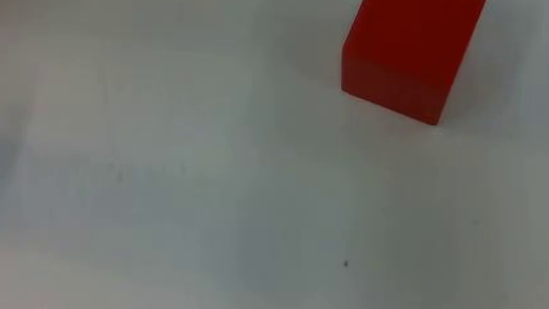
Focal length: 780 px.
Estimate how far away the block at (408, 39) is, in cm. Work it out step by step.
Physical span ≈ 4.7 cm
Opposite edges: (356, 18), (461, 60)
Apparent span = √((461 − 356)² + (60 − 18)²) = 113 px
Distance = focal length × physical span ÷ apparent span = 780 × 4.7 ÷ 113 = 32.4 cm
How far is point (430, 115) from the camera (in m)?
0.358
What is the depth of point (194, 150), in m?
0.365
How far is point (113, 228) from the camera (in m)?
0.356
